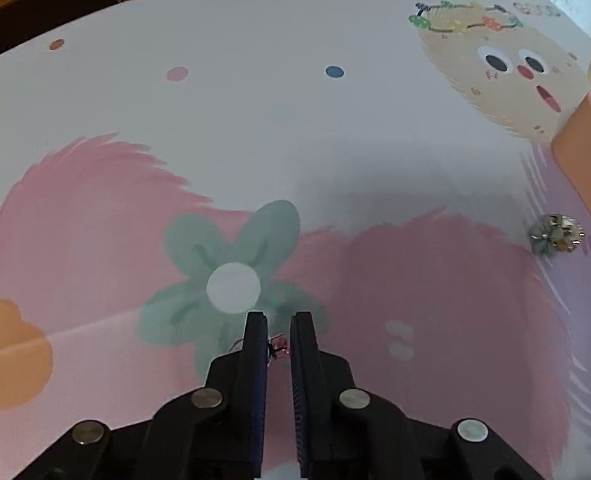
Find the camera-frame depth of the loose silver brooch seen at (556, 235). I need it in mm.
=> 159 mm.
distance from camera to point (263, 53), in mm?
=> 208 mm.
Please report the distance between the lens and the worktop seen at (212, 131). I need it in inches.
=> 7.1 in.
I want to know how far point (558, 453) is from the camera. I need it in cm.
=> 12.5 cm.
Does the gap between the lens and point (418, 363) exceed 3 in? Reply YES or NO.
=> YES.
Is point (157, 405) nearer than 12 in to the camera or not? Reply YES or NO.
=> YES.
